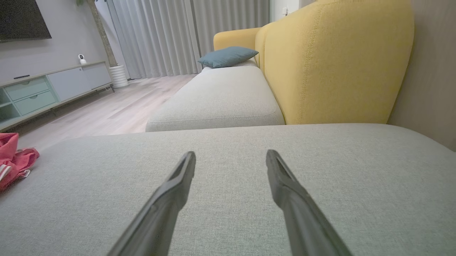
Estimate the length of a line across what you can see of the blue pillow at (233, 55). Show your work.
True span: about 51.3 cm
Opposite edges: (203, 64), (253, 50)
Apparent span = sqrt((253 - 203)^2 + (64 - 50)^2) = 52 px
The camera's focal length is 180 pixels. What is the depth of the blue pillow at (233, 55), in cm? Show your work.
Distance from the camera = focal length * true span / apparent span = 180 * 51.3 / 52 = 177.6 cm
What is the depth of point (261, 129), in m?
0.457
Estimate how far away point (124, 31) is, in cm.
343.8
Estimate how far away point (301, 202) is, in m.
0.073
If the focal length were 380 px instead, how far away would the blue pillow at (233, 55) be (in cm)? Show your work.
Distance from the camera = focal length * true span / apparent span = 380 * 51.3 / 52 = 374.9 cm
